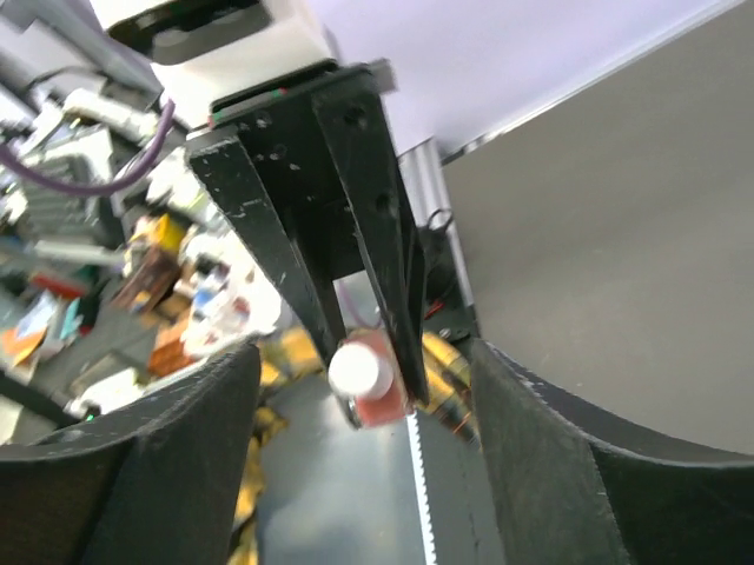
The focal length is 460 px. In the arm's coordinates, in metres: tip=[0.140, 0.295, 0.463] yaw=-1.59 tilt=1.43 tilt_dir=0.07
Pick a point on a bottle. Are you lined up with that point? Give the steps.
Bottle: at (365, 373)
Spot straight below the gripper: (365, 348)
Offset right in the picture ≈ -0.001 m
Offset up in the picture ≈ -0.008 m
Picture right, in the arm's axes = (cos(yaw), sin(yaw)) = (cos(-1.59), sin(-1.59)) = (-0.019, -1.000)
Picture up, in the arm's axes = (-sin(yaw), cos(yaw)) = (1.000, -0.019)
Move = offset right · picture right + offset up · picture up = -0.001 · (-0.019, -1.000) + (-0.008) · (1.000, -0.019) = (-0.008, 0.001) m
New position = tip + move = (0.140, 0.295) + (-0.008, 0.001) = (0.132, 0.296) m
Length of the move = √((-0.008)² + 0.001²) = 0.008 m
Lined up (within 0.02 m)? 0.008 < 0.02, so yes
